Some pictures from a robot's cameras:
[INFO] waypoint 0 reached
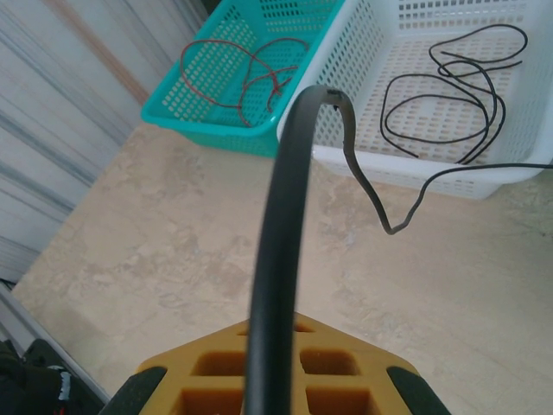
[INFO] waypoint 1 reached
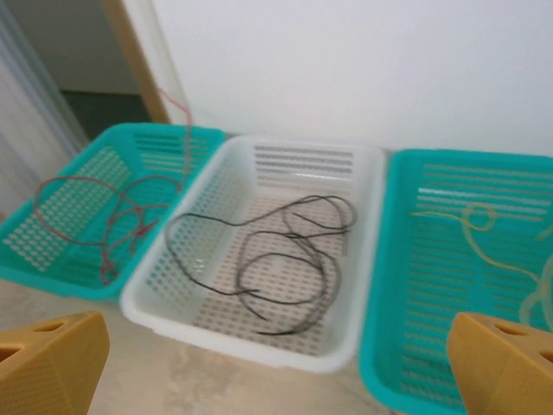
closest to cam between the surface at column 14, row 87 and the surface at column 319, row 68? surface at column 319, row 68
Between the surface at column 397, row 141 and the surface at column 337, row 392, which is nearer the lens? surface at column 337, row 392
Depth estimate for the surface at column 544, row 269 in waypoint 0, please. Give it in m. 0.321
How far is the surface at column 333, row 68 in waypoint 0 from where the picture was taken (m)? 0.464
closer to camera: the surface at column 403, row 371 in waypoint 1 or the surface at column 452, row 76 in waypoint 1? surface at column 403, row 371 in waypoint 1
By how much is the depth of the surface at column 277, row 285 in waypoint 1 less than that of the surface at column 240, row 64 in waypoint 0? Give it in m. 0.192
